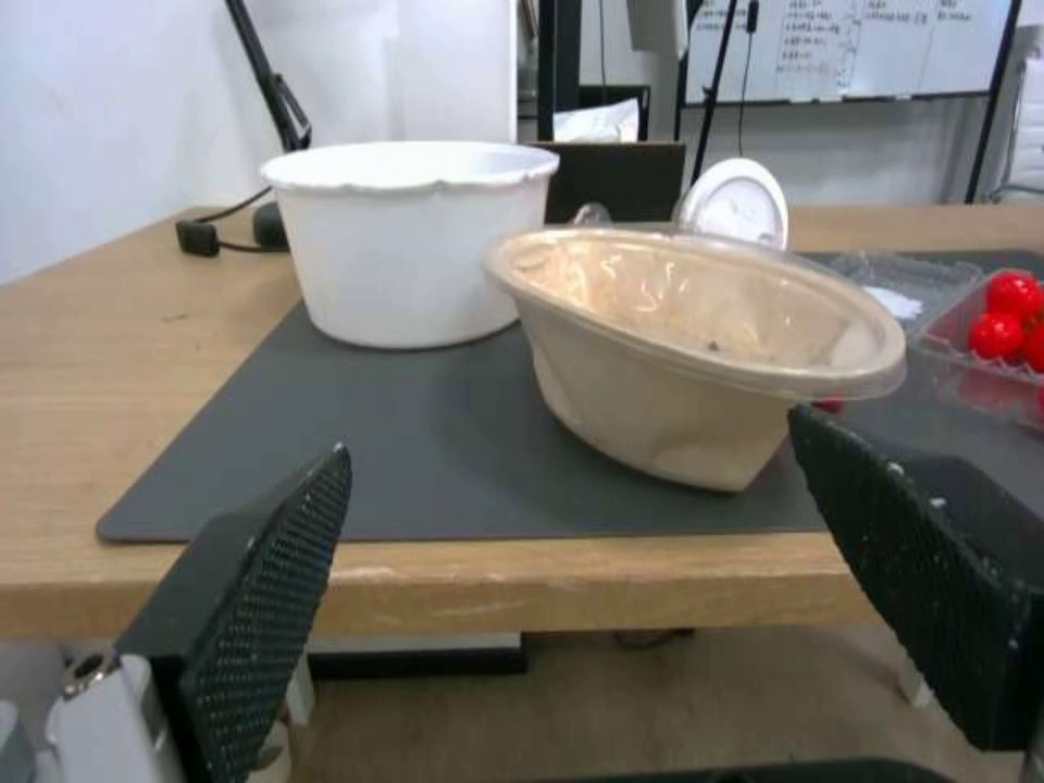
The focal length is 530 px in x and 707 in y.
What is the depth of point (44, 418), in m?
0.323
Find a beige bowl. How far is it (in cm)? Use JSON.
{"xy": [675, 346], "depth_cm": 20.0}
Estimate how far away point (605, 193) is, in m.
0.724
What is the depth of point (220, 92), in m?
0.768
